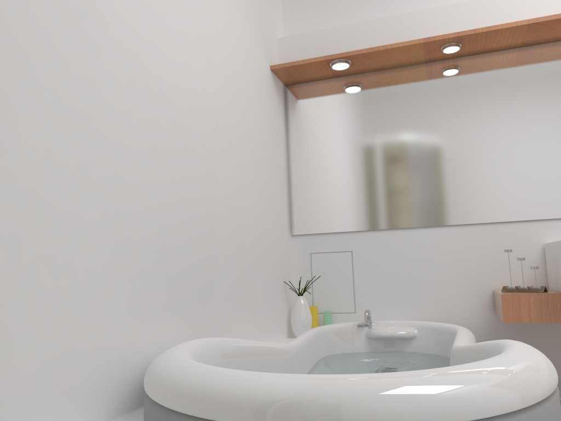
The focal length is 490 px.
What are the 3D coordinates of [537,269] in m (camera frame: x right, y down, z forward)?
(1.25, 0.29, 2.36)

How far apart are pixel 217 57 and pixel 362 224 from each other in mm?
1193

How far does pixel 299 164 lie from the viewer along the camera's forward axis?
280 centimetres

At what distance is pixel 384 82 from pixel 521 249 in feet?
3.70

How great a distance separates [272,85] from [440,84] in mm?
900

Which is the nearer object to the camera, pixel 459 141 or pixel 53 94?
pixel 53 94

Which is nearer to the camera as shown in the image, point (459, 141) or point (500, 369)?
point (500, 369)

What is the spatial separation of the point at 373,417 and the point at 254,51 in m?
2.00

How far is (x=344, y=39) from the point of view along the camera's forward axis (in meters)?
2.66

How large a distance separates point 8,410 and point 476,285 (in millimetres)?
2131

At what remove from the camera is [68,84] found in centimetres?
116

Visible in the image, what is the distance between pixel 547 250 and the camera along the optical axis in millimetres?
2276

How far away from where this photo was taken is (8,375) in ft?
3.10

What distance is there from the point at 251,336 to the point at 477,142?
150cm

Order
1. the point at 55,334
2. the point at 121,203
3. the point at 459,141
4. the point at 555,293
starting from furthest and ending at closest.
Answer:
the point at 459,141 → the point at 555,293 → the point at 121,203 → the point at 55,334

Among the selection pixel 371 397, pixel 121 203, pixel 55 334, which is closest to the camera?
pixel 371 397

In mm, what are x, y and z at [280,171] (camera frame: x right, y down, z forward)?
(-2, -215, 2663)

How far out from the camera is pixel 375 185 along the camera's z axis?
2.65 metres

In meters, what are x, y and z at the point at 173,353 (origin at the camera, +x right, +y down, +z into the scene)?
(-0.26, 0.35, 1.19)

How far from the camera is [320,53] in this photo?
2.69 meters

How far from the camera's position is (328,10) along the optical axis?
285 cm

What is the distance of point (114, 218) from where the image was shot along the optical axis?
1286 millimetres

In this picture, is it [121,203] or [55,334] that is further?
[121,203]
